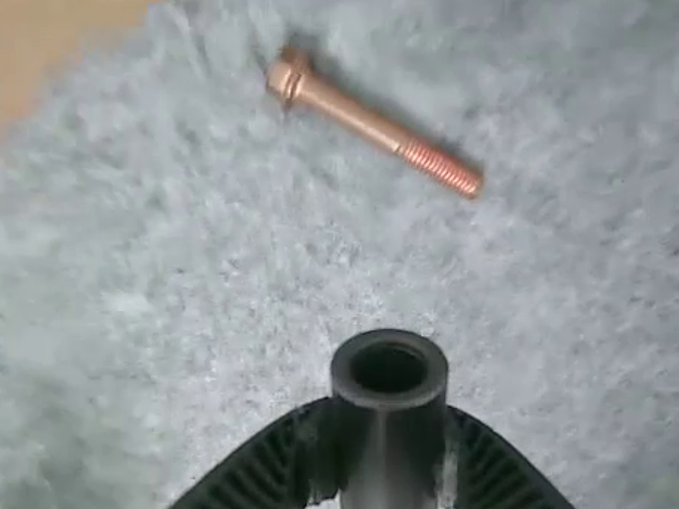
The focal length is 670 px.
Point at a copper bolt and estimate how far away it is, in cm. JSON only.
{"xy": [295, 82], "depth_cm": 20.9}
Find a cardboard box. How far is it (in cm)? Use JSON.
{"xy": [17, 18], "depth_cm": 17.7}
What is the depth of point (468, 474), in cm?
11.1
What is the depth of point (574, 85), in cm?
21.3
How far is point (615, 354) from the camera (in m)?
0.239
